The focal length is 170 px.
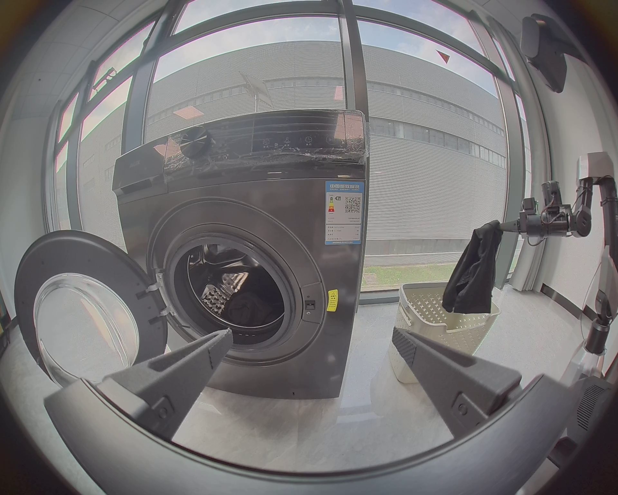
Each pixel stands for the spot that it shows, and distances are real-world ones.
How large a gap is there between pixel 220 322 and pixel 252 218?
368 millimetres

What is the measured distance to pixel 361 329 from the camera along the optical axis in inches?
33.17

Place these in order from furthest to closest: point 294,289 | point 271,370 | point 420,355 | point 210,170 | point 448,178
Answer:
point 448,178, point 271,370, point 294,289, point 210,170, point 420,355

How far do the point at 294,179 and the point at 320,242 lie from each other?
0.118 m

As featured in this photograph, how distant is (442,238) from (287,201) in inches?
45.95

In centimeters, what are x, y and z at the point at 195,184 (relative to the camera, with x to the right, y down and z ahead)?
(-20.9, -11.6, 26.3)

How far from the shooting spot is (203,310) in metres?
0.436

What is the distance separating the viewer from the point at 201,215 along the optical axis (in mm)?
290

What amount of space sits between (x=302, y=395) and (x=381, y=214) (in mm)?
934

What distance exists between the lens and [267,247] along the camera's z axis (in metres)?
0.312

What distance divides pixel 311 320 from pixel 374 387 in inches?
19.56

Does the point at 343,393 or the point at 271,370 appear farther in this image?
the point at 343,393

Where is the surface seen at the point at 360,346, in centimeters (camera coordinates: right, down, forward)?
(25.7, 49.2, 73.1)

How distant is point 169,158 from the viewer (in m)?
0.242

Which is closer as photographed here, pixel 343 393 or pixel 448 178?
pixel 343 393

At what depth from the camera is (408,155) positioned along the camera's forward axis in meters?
0.776

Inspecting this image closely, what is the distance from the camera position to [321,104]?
71.4 cm

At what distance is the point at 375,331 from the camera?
817 millimetres

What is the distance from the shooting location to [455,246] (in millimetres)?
969

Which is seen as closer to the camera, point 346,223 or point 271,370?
point 346,223

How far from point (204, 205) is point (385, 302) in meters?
1.147

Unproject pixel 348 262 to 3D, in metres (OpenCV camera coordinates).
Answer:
(0.076, 0.029, 0.311)

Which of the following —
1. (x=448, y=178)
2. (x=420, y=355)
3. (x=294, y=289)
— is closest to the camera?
(x=420, y=355)
